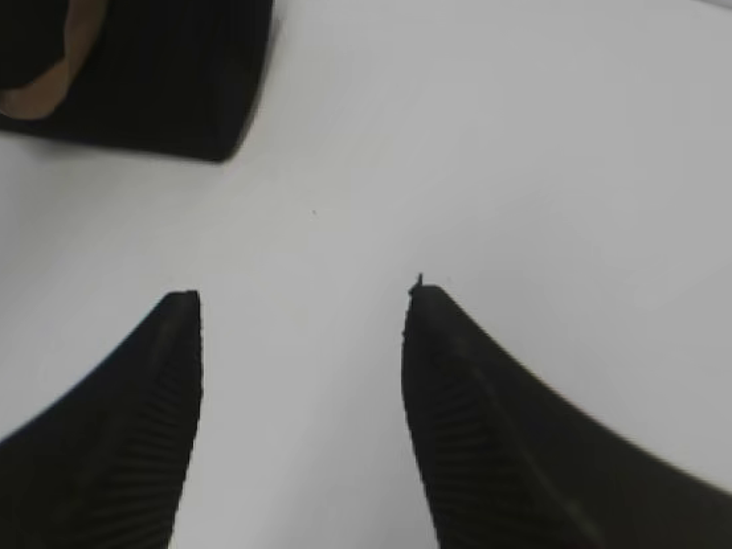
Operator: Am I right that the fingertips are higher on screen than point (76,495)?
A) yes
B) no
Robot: A) yes
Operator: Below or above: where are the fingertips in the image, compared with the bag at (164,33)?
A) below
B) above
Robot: A) below
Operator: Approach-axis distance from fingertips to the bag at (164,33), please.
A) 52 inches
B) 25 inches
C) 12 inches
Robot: C) 12 inches
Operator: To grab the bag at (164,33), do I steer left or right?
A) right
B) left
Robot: B) left
